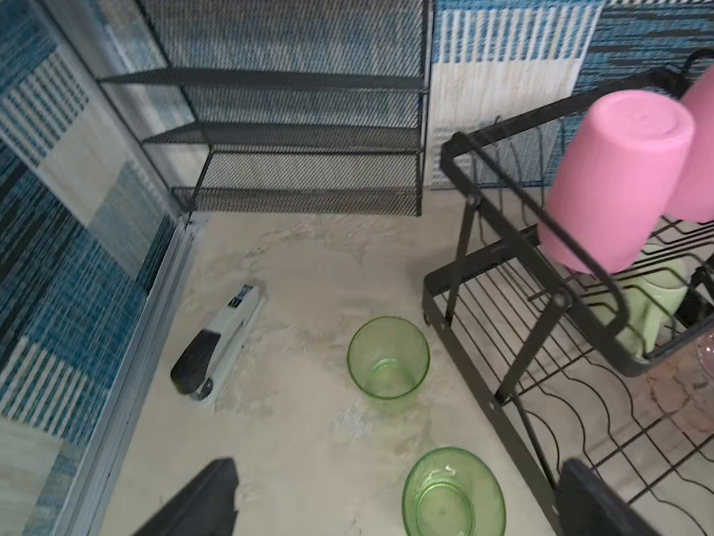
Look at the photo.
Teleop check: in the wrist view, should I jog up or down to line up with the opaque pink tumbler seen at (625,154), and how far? 2 inches up
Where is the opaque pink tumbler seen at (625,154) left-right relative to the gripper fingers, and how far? 5 inches to the right
